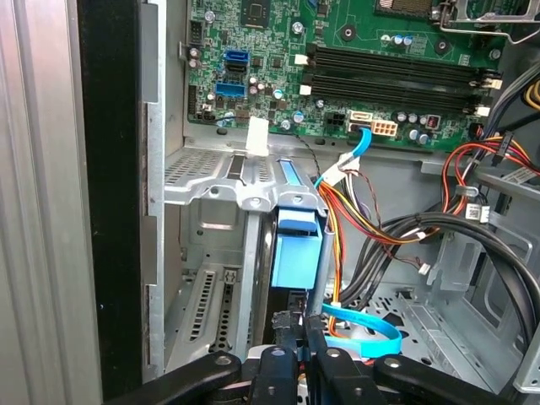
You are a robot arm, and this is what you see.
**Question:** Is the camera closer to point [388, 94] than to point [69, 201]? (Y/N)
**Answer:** Y

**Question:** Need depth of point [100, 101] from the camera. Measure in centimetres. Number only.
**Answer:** 11.6

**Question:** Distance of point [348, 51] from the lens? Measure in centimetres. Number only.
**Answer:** 25.4

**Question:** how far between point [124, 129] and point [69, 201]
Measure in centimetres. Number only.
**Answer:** 23.0

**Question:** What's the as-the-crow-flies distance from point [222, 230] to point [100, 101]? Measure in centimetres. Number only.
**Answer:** 21.0

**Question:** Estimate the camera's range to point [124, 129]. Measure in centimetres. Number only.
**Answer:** 11.9

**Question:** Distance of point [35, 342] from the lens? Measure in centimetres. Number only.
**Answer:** 35.3

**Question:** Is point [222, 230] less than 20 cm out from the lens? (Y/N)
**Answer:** N

